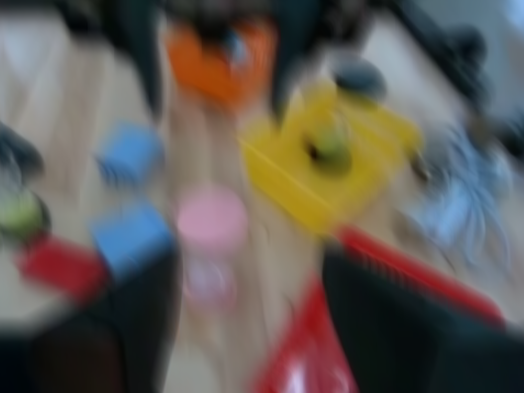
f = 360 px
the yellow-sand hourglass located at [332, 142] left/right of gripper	right
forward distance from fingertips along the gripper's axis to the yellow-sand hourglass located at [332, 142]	27.1 centimeters
